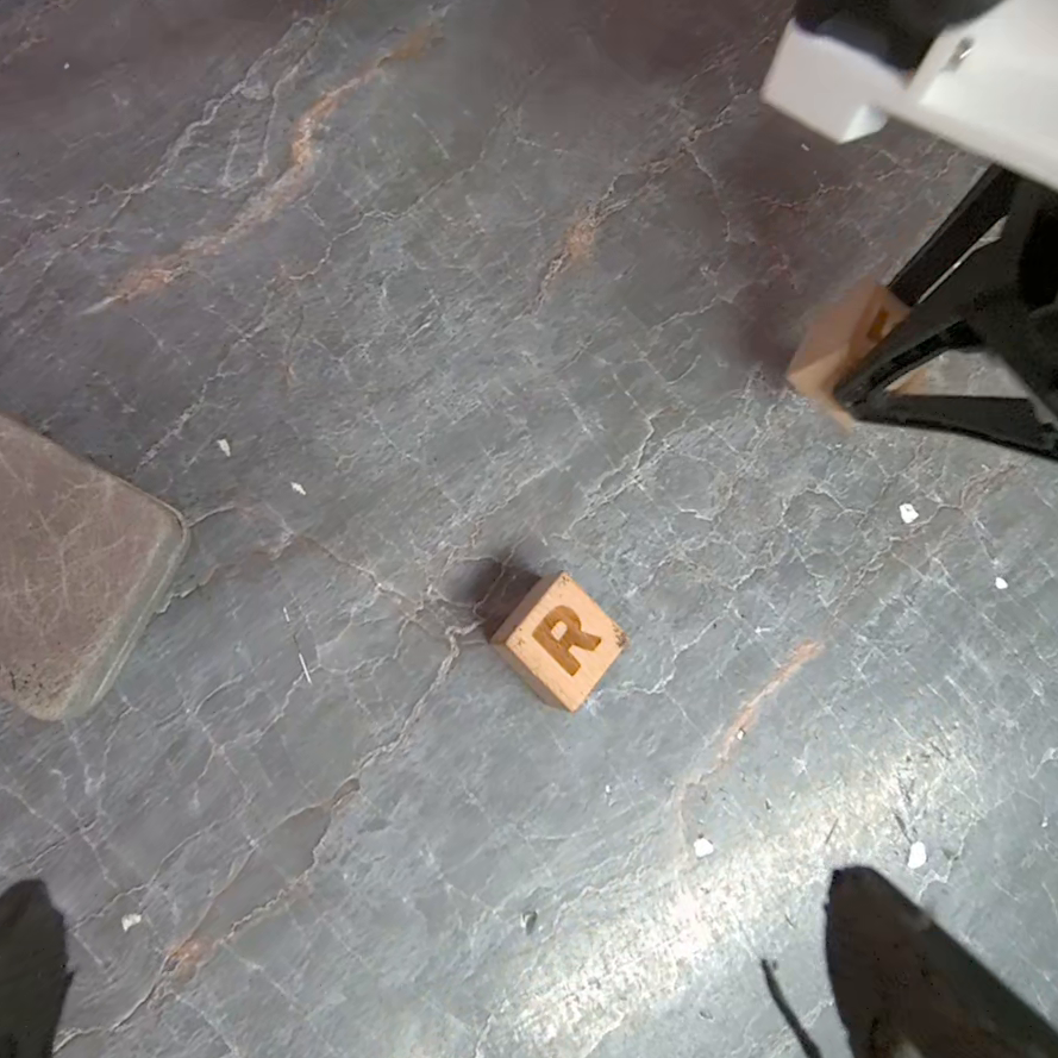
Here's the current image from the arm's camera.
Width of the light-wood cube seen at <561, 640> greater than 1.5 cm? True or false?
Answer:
True.
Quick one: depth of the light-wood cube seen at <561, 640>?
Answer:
10.1 in.
